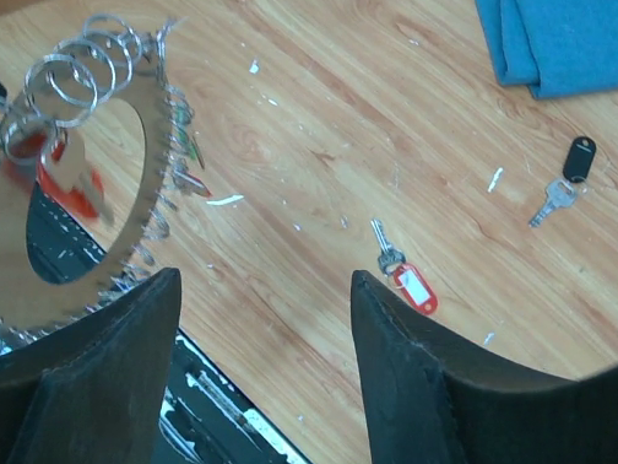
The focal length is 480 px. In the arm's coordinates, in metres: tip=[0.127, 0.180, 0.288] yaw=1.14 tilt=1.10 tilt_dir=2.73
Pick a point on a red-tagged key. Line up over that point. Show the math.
Red-tagged key: at (406, 276)
Spot straight below the gripper: (288, 313)
Error right in the image ≈ 0.103 m
Error up in the image ≈ 0.031 m
Image right, in the arm's axes = (cos(yaw), sin(yaw)) = (cos(1.14), sin(1.14)) = (0.418, 0.909)
Image up, in the arm's axes = (-sin(yaw), cos(yaw)) = (-0.909, 0.418)
Move = error right × image right + error up × image up = 0.103 × (0.418, 0.909) + 0.031 × (-0.909, 0.418) = (0.015, 0.107) m
Target = tip + move = (0.127, 0.180) + (0.015, 0.107) = (0.142, 0.287) m
Distance to move = √(0.015² + 0.107²) = 0.108 m
Lined up before the move (within 0.02 m)? 0.108 ≥ 0.02, so no
